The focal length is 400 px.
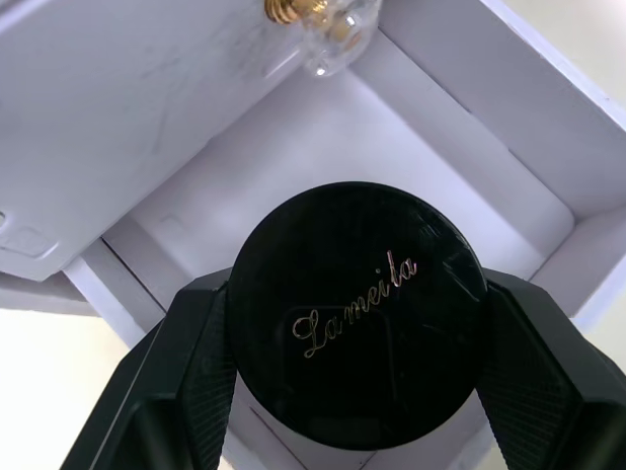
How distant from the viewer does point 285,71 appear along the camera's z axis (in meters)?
0.10

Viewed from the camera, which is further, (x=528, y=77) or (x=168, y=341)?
(x=528, y=77)

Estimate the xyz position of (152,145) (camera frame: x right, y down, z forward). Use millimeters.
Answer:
(-32, -18, 80)

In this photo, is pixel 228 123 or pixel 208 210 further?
pixel 208 210

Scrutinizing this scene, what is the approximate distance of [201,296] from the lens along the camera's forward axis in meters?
0.07

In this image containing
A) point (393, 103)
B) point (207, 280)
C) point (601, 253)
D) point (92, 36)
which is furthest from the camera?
point (393, 103)

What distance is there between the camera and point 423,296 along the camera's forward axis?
0.07 m

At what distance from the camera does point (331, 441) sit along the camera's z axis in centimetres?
7.4

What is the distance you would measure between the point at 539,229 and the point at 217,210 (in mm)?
117

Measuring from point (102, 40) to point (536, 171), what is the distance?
146mm

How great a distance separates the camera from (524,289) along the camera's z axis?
7.3 centimetres

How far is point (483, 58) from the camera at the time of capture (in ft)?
0.42

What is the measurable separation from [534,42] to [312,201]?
0.284ft

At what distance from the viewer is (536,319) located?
0.07 m

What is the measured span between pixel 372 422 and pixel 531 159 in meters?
0.12

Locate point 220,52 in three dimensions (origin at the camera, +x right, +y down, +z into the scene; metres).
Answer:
(-0.017, -0.034, 0.075)

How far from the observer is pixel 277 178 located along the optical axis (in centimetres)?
13.9

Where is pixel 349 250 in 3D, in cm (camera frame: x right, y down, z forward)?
(0.7, 0.3, 7.6)

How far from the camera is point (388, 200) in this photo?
0.08 m

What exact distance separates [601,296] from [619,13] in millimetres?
164

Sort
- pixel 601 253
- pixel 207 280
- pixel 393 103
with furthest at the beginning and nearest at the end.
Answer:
pixel 393 103
pixel 601 253
pixel 207 280

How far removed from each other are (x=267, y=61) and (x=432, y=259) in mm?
56

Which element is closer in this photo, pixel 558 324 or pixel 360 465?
pixel 558 324
